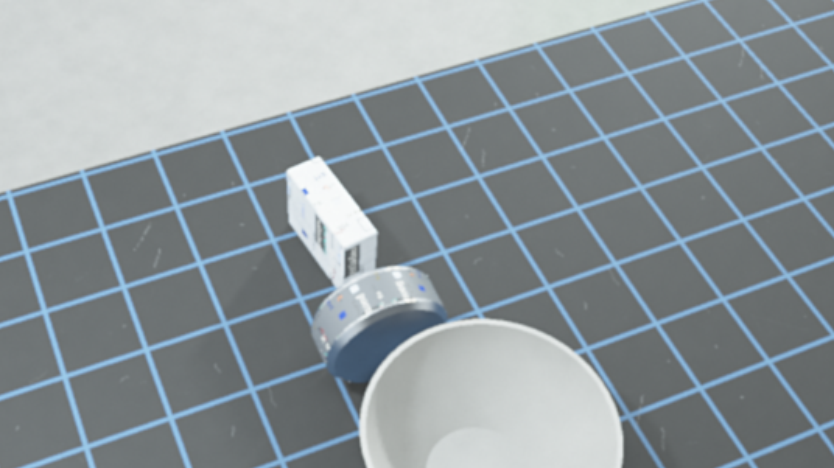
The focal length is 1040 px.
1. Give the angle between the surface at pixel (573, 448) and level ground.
54°
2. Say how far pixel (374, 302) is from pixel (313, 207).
4.2 inches
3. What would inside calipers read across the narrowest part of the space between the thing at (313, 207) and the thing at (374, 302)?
1.5 inches
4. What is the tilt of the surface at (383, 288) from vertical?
89°
